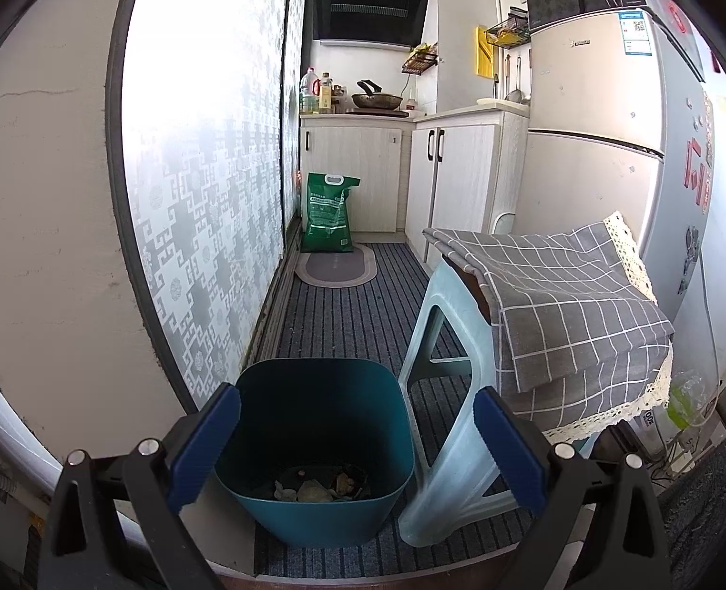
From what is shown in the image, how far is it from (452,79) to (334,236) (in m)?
1.111

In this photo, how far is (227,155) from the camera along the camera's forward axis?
0.453m

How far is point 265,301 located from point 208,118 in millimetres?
552

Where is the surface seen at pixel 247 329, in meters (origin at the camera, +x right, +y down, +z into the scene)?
(-0.262, 0.077, 0.626)

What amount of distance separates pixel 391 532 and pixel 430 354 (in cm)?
35.8

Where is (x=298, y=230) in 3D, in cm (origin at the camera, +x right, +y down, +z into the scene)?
(-34.8, -35.3, 154.3)

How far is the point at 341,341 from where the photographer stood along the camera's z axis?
892 millimetres

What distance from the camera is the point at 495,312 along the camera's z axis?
0.229 meters

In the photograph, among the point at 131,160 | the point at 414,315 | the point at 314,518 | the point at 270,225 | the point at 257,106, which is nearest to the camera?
the point at 131,160

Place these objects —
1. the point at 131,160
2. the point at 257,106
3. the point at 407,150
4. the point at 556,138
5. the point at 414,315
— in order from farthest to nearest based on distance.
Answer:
the point at 407,150 → the point at 414,315 → the point at 257,106 → the point at 556,138 → the point at 131,160

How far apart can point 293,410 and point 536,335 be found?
0.381 metres

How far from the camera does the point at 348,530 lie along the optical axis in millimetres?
283

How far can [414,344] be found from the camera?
0.488 metres

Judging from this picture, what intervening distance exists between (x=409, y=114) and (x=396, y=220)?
617mm

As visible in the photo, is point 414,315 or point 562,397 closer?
point 562,397

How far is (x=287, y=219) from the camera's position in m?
1.441

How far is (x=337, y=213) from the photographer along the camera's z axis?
1454 mm

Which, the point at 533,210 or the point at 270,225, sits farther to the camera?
the point at 270,225

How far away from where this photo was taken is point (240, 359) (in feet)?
1.857

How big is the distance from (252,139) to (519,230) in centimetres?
71.5

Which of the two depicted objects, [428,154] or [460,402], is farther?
[428,154]

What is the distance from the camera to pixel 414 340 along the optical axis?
0.488 metres

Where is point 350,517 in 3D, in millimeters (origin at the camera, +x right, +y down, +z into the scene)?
(-12, 236, 246)
